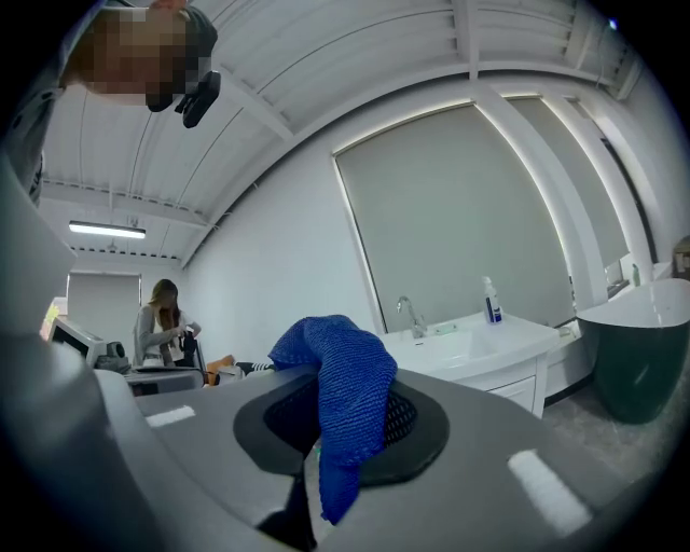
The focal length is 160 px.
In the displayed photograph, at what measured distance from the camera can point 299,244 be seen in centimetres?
137.0

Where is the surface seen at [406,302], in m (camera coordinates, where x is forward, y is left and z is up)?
(0.850, -0.329, -0.126)

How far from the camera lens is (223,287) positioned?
196.6 cm

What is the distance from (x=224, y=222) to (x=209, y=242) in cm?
59.3

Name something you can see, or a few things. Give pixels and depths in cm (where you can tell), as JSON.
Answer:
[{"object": "blue cloth", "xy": [343, 402], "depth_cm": 6.1}, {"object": "cabinet", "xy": [507, 372]}, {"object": "person", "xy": [163, 322]}]

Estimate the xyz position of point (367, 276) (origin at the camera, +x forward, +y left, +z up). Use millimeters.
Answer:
(1212, -156, 19)

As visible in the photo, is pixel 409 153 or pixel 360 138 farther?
pixel 360 138

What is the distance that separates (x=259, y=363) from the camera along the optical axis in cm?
159.4

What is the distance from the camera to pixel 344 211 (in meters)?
1.21

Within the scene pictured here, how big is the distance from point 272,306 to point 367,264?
98.8cm

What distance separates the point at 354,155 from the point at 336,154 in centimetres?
19.5

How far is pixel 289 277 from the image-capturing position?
140.7 centimetres

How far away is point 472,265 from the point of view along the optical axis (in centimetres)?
94.0

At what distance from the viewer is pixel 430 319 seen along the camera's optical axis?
1052 millimetres

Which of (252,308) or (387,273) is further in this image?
(252,308)

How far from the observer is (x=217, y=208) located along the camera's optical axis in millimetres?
1905

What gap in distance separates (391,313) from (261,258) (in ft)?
4.52

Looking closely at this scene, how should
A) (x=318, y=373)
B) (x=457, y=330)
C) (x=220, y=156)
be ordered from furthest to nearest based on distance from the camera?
(x=220, y=156) → (x=457, y=330) → (x=318, y=373)
